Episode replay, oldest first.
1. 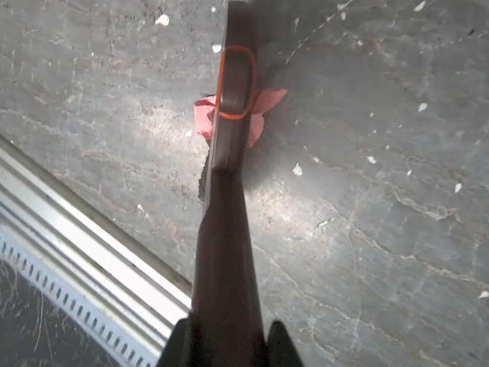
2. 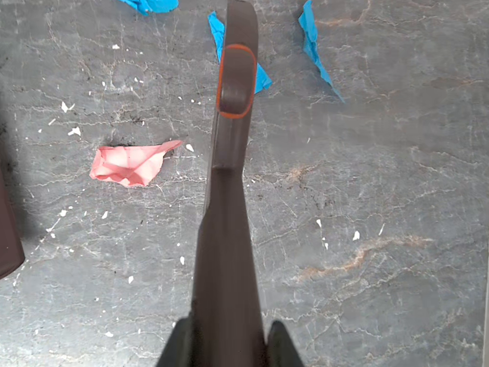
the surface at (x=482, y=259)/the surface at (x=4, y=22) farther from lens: surface at (x=482, y=259)
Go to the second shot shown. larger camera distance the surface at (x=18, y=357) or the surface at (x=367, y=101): surface at (x=367, y=101)
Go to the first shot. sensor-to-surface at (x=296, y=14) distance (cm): 23
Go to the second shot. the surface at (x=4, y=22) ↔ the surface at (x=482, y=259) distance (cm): 58
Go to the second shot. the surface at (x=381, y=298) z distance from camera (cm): 38
